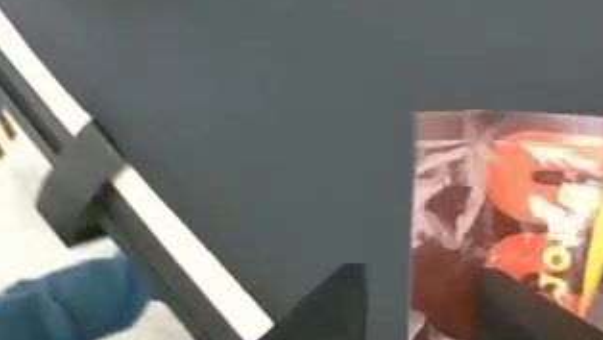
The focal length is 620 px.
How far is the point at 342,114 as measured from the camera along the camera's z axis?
0.753ft

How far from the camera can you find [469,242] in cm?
10.1

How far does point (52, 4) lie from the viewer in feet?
0.947

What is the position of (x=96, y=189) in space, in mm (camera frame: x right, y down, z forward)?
(-88, 8, 280)

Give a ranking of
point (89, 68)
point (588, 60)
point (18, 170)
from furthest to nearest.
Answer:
point (18, 170), point (89, 68), point (588, 60)

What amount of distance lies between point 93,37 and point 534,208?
0.747 feet

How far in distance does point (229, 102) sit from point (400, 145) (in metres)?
0.073

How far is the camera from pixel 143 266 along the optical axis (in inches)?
11.05

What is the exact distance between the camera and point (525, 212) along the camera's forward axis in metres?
0.103

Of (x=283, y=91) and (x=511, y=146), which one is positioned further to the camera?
(x=283, y=91)

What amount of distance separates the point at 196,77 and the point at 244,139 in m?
0.033

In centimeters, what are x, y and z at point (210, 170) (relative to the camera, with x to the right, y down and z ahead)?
(-3.6, 0.0, 25.9)

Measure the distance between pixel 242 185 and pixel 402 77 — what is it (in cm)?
7.8

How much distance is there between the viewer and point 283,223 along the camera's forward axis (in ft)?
0.808

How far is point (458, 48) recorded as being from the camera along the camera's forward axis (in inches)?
8.16

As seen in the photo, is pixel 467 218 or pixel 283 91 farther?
pixel 283 91

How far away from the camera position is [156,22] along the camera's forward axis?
0.264m

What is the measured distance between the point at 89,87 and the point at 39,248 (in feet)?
4.412

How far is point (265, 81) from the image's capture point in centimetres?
24.3

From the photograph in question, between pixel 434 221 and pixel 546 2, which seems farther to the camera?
pixel 546 2

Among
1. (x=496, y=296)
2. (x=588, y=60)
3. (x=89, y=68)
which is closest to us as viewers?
(x=496, y=296)

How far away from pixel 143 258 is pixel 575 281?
212mm

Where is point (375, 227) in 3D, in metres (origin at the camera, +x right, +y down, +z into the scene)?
(0.027, 0.021, 0.228)
